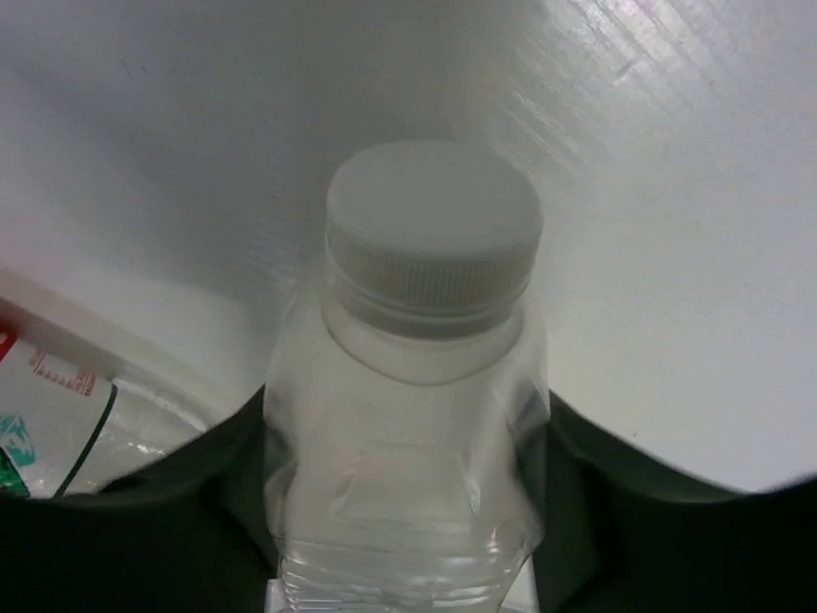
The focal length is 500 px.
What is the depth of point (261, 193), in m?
0.14
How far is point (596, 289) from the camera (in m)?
0.16
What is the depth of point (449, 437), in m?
0.12
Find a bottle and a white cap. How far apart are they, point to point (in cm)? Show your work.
Bottle: at (406, 367), depth ~ 12.8 cm
White cap: at (435, 222), depth ~ 12.0 cm
Offset in the image plane ~ 3.6 cm
Depth offset = 12.8 - 12.0 = 0.8 cm
Straight-line distance = sqrt(offset in the image plane**2 + depth offset**2) = sqrt(3.6**2 + 0.8**2) = 3.7 cm
